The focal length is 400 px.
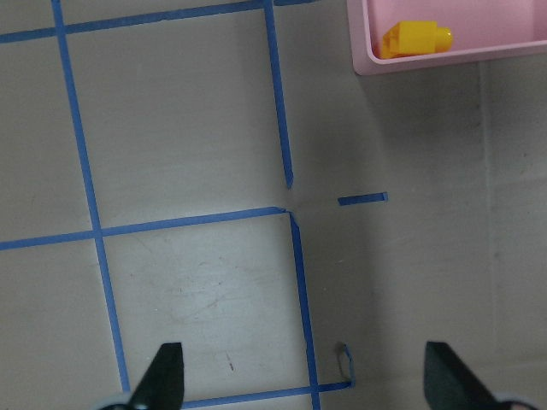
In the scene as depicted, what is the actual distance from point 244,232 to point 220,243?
34 mm

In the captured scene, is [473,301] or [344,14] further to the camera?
[473,301]

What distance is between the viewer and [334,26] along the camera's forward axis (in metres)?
0.458

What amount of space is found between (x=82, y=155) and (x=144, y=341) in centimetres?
24.4

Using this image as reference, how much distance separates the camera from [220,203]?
0.482 meters

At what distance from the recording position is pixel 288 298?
1.635 feet

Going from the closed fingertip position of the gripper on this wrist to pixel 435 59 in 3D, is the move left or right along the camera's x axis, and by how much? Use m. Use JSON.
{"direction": "right", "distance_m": 0.144}

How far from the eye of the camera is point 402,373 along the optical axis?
513 millimetres

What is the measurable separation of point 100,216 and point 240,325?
220mm

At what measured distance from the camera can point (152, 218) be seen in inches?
19.05

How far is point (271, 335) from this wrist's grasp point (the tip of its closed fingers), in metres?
0.361

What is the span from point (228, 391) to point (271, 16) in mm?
468

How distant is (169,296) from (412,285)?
305mm

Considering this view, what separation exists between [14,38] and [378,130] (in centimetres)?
43.9

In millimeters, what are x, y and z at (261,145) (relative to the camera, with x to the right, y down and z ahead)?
(-19, -70, 474)

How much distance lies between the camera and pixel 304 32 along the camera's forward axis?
0.458 meters

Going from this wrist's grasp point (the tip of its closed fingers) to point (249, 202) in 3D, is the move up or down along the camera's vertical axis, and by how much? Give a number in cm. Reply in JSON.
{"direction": "up", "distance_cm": 6.1}

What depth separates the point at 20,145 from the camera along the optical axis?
0.470 m

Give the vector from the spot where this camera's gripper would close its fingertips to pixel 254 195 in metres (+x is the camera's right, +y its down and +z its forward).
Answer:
(-0.040, -0.070, 0.321)

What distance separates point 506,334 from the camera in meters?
0.507

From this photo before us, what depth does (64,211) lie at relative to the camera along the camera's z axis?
1.578 ft

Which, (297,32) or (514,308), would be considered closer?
(297,32)

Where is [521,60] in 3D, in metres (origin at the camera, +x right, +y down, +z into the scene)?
(0.289, -0.170, 0.465)

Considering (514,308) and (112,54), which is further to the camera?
(514,308)

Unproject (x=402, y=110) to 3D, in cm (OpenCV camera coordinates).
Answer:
(14.9, -11.2, 47.0)
